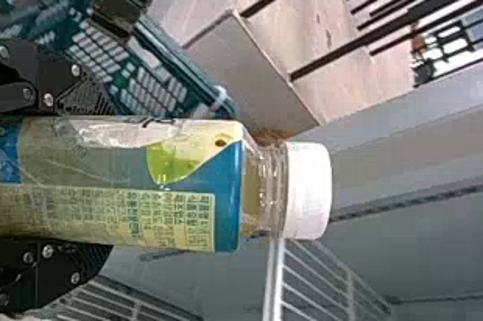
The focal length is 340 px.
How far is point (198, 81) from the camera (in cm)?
23.5
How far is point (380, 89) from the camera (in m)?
2.373
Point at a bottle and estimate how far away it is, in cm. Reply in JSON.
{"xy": [142, 181], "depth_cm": 12.5}
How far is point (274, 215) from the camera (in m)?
0.134
